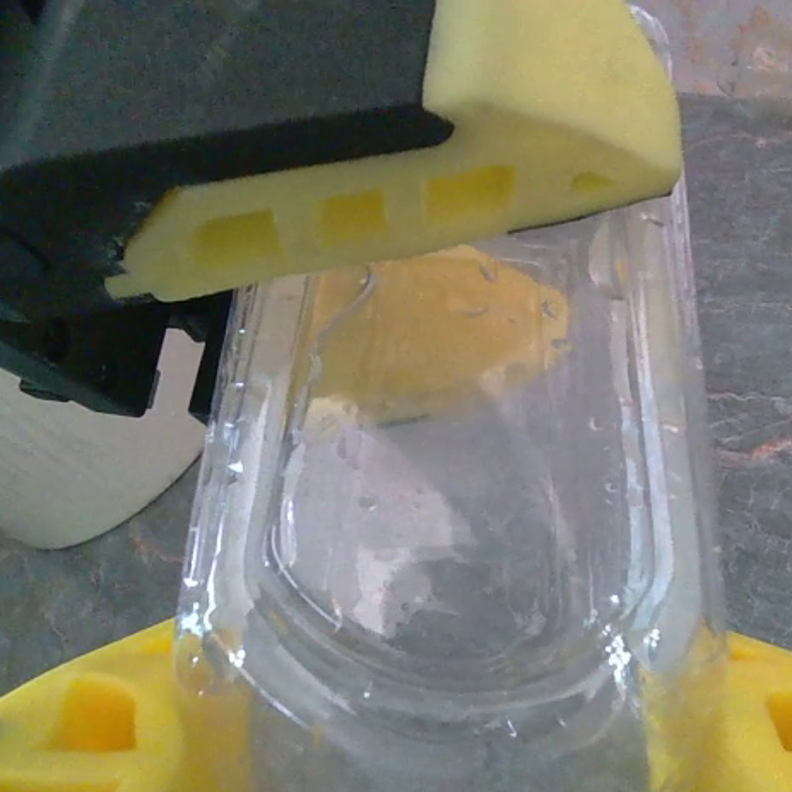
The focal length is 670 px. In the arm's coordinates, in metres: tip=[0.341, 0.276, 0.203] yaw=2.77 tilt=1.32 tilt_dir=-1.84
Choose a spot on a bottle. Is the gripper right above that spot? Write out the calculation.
Bottle: pixel (452, 548)
Going straight down, the gripper lands at: (461, 656)
Gap right in the image ≈ 0.009 m
Gap up in the image ≈ -0.002 m
Image right, in the arm's axes = (cos(yaw), sin(yaw)) = (cos(2.77), sin(2.77)) = (-0.932, 0.363)
Image up, in the arm's axes = (-sin(yaw), cos(yaw)) = (-0.363, -0.932)
Move = gap right × image right + gap up × image up = 0.009 × (-0.932, 0.363) + (-0.002) × (-0.363, -0.932) = (-0.008, 0.005) m
Target = tip + move = (0.341, 0.276) + (-0.008, 0.005) = (0.333, 0.281) m
Distance to move = √((-0.008)² + 0.005²) = 0.009 m
Lined up (within 0.02 m)? 0.009 < 0.02, so yes
